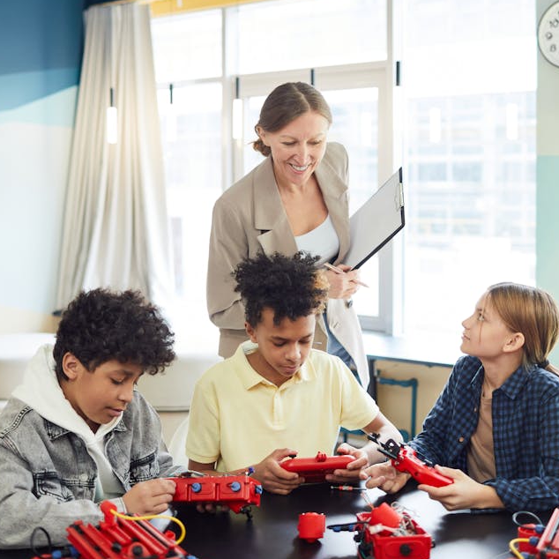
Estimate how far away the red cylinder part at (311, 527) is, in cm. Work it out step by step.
Edge pixels: (311, 512), (311, 543)
Real size ~ 5.3 cm
Apparent size = 543 - 512 = 31 px
Focal length ~ 870 px
Distance = focal length * real size / apparent size = 870 * 5.3 / 31 = 148.7 cm
